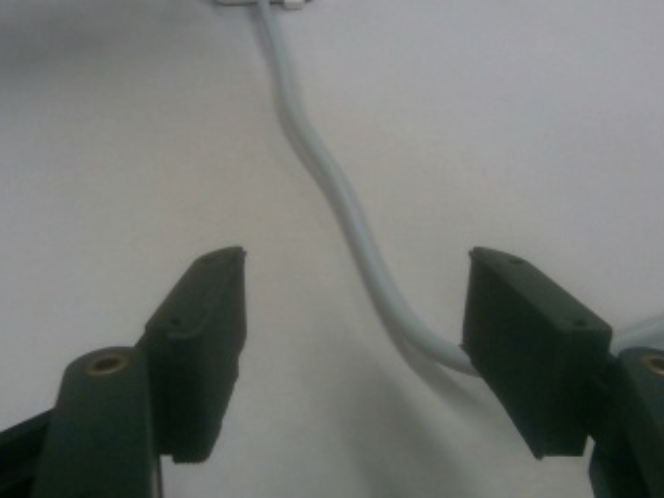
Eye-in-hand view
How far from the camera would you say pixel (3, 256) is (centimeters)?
17.5 centimeters or so.
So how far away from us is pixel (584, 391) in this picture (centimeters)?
Close to 7.4 centimeters.
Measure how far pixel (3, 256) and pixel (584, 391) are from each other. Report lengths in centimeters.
Around 20.1 centimeters, point to point.
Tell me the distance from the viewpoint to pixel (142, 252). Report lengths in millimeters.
176 millimeters, roughly.
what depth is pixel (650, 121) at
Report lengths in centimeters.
The depth is 22.2 centimeters.
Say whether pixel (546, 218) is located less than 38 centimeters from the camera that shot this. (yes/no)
yes
